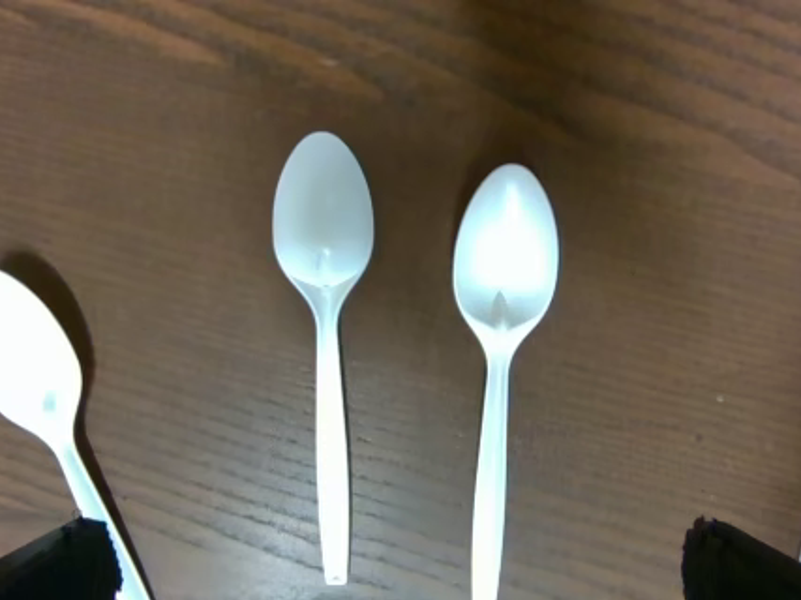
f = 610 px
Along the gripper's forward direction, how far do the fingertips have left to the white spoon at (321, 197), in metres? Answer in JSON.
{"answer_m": 0.152}
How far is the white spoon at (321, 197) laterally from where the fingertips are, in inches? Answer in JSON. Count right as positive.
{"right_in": -1.0}
